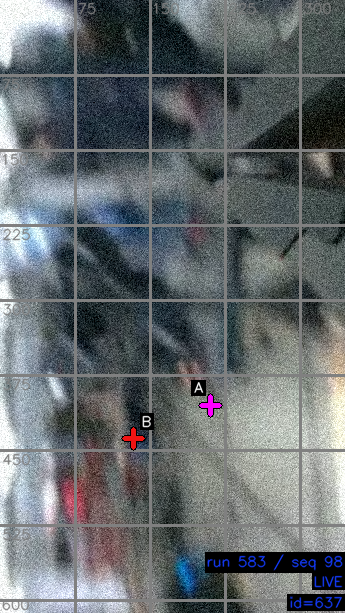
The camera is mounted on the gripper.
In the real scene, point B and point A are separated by 2.2 ft, point to point.
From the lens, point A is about 12.1 ft away.
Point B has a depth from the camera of 13.1 ft.
